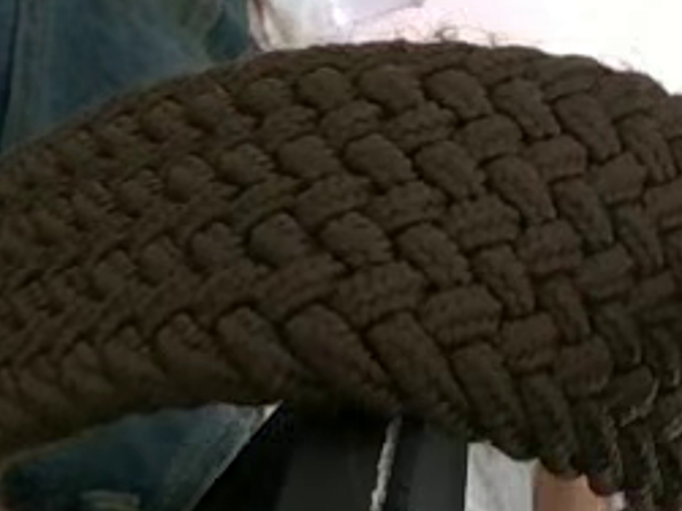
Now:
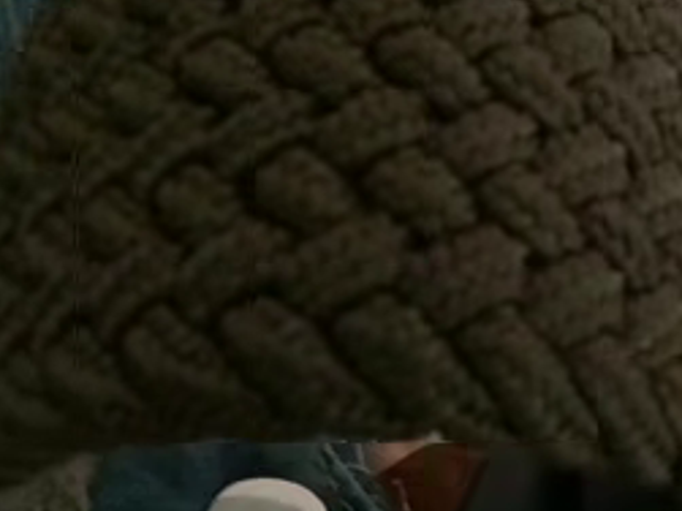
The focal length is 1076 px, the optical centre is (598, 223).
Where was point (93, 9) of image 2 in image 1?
on the gripper
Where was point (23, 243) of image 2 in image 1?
on the gripper
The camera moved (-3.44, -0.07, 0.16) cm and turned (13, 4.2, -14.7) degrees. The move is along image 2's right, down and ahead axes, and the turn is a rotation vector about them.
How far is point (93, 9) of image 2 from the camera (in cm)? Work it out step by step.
Match in image 1: it moves with the camera, so can't triangulate
Depth: about 6.5 cm
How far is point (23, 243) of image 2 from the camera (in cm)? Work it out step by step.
Match in image 1: it moves with the camera, so can't triangulate
Depth: about 6.3 cm
